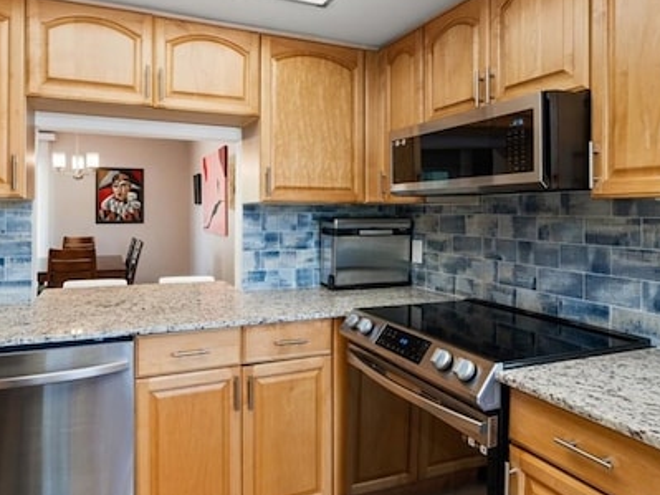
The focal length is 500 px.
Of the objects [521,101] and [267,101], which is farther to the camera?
[267,101]

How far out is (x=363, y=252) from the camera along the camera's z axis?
2.52 metres

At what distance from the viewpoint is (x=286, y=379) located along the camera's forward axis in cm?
197

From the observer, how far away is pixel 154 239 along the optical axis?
20.7 ft

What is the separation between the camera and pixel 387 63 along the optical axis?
94.3 inches

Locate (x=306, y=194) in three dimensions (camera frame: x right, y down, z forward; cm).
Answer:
(-11, -25, 233)

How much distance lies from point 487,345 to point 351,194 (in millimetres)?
1121

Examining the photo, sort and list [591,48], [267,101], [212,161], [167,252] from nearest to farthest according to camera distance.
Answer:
[591,48] < [267,101] < [212,161] < [167,252]

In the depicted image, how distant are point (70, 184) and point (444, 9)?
211 inches

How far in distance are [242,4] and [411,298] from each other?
144cm

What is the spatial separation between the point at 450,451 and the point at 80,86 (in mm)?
1816

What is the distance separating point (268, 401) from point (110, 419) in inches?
22.3

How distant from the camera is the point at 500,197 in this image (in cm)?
218

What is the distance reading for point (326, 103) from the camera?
2.36m

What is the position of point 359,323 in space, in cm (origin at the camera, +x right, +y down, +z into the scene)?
(11, 28, 192)

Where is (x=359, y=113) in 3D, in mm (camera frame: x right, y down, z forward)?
(144, -660, 2442)

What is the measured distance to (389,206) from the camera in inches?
111

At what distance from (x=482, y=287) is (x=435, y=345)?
0.79 meters

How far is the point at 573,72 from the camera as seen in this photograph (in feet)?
4.89

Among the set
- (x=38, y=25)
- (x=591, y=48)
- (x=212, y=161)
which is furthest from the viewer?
(x=212, y=161)

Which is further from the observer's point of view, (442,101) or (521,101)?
(442,101)

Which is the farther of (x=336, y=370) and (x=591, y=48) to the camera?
(x=336, y=370)

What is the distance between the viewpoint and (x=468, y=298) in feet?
7.52
